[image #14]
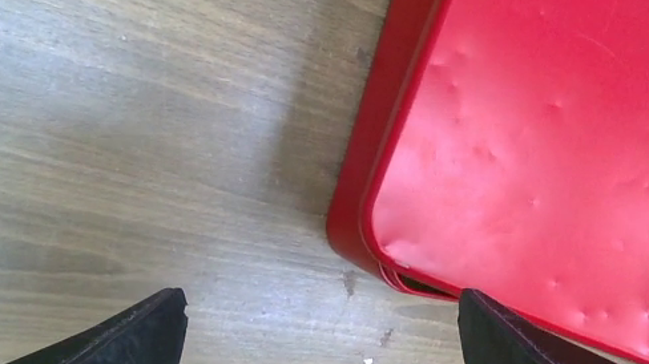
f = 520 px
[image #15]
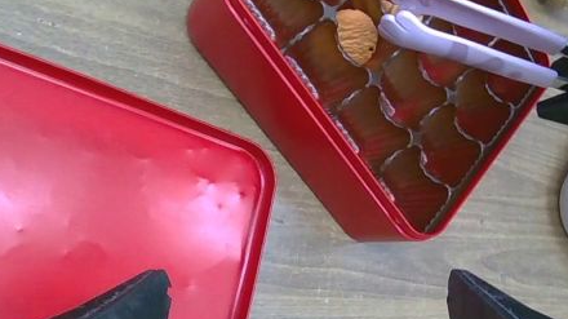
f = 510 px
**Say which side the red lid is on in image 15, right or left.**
left

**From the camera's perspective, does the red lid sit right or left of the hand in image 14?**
right

